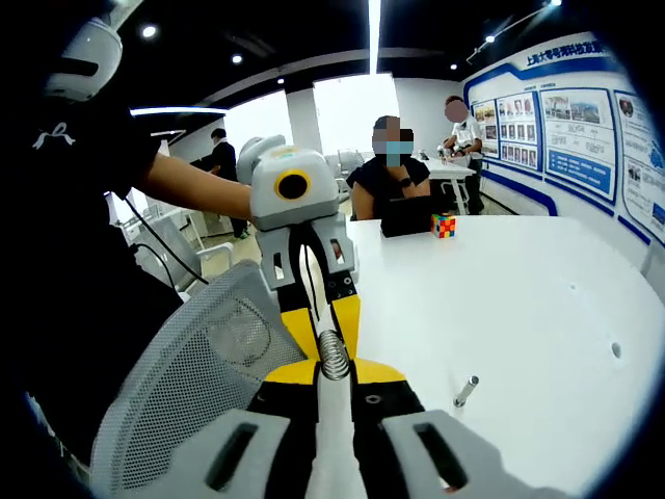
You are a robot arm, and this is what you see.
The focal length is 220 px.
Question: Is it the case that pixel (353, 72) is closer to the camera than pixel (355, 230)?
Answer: No.

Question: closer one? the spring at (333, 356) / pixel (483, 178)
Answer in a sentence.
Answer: Measured from the camera, the closer of the spring at (333, 356) and pixel (483, 178) is the spring at (333, 356).

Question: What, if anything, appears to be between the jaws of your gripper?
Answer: A coiled, silvery piece that looks like a metal spring appears to be between the jaws.

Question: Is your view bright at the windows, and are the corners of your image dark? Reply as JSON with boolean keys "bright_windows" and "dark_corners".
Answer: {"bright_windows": true, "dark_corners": true}

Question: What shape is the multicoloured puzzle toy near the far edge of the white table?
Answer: It is a cube.

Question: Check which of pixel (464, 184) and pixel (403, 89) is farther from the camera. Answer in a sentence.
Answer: Measured from the camera, the farther of pixel (464, 184) and pixel (403, 89) is pixel (403, 89).

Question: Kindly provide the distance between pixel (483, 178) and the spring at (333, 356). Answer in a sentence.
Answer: Measured in 3D, the distance from pixel (483, 178) to the spring at (333, 356) is 4.52 m.

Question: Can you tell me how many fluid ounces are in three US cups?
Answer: 24 fluid ounces

